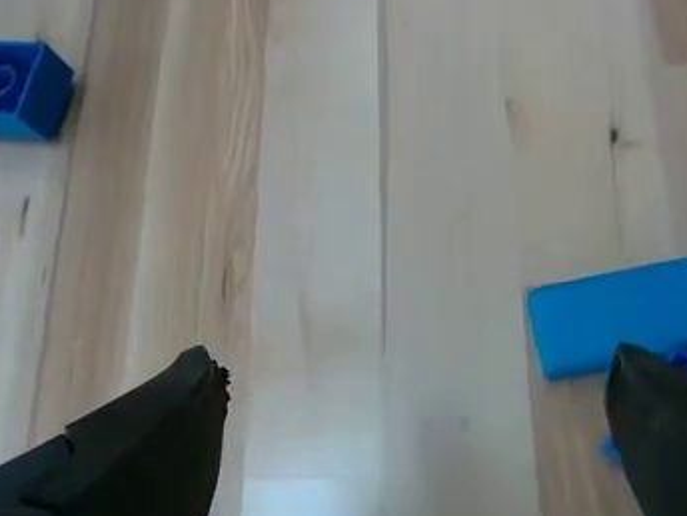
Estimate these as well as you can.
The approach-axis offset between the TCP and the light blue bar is 0.064 metres.
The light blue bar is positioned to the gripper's right.
